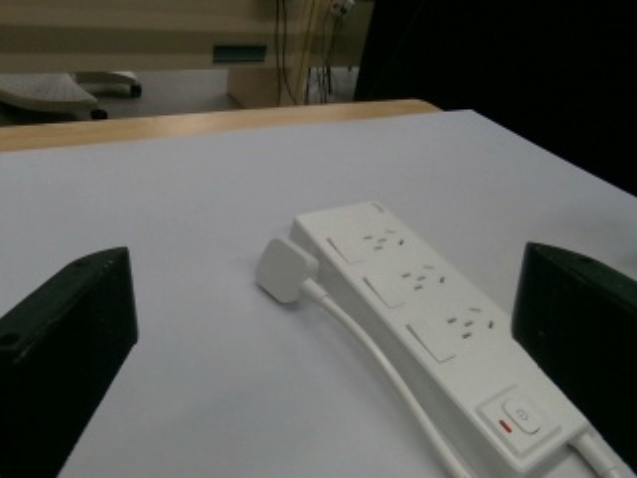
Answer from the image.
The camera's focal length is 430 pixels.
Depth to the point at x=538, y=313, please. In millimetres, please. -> 95 millimetres
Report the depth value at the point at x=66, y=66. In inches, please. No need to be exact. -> 49 inches
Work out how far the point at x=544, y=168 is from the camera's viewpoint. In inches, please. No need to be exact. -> 23 inches
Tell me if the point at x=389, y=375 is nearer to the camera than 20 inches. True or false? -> True
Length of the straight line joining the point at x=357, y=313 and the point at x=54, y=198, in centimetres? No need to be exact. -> 25 centimetres
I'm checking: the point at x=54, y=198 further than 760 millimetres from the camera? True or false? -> False
